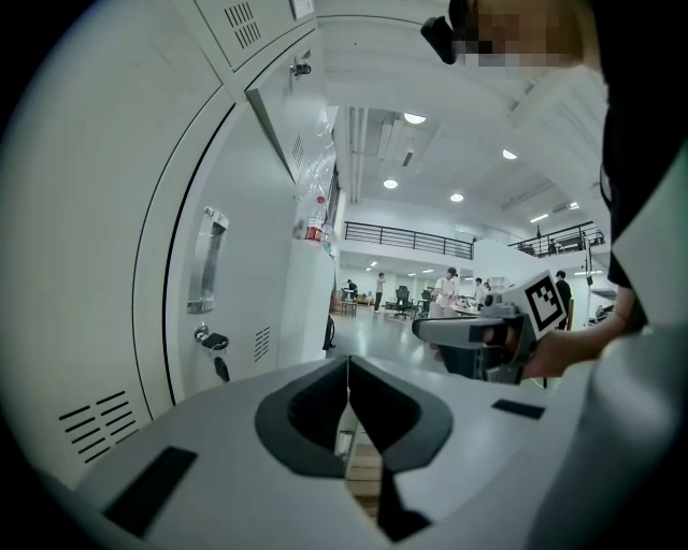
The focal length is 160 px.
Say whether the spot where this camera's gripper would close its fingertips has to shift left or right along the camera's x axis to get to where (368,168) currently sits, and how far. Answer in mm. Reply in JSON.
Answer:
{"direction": "right", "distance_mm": 779}

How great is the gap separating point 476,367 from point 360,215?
6469mm

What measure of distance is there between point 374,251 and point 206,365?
6.067 metres

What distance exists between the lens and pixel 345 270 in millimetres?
6125

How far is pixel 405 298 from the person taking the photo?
524.5cm

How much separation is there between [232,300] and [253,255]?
0.268ft

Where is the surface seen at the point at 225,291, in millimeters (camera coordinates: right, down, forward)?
(-162, 23, 191)

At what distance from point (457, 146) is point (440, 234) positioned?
3356mm

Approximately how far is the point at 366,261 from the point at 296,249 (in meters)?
5.682

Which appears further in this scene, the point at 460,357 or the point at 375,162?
the point at 375,162

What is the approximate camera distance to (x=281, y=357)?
0.391 metres

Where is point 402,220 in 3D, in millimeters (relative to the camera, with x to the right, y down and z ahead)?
(2260, -2131, 5970)

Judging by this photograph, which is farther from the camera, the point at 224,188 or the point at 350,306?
the point at 350,306

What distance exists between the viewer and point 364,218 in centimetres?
610.7

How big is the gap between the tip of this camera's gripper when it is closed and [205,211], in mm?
205

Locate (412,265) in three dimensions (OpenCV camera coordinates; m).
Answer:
(2.550, -0.349, 5.860)

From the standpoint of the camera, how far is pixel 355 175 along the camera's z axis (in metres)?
5.144

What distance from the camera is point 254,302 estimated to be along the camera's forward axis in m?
0.268

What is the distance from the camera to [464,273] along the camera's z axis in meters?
5.597

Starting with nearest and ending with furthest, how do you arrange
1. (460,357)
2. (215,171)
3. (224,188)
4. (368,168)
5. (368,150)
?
(215,171), (224,188), (460,357), (368,150), (368,168)

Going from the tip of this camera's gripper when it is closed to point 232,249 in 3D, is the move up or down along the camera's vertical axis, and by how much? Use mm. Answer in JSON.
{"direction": "up", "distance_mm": 88}

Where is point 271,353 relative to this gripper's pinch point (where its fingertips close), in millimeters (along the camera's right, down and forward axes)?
(-187, 140, 244)

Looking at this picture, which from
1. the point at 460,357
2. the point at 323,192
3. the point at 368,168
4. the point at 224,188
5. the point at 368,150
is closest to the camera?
the point at 224,188

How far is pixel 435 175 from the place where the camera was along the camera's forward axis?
4372 mm

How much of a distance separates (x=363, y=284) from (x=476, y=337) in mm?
5867

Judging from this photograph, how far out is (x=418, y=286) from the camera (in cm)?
575.1

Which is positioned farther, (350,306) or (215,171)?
(350,306)
